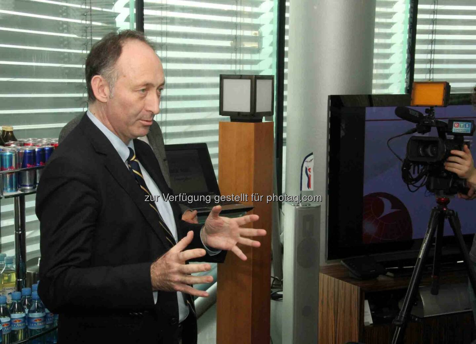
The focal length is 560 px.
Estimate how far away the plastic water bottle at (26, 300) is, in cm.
205.7
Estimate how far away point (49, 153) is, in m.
2.04
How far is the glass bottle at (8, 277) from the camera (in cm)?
213.5
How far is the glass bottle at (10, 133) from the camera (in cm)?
215.2
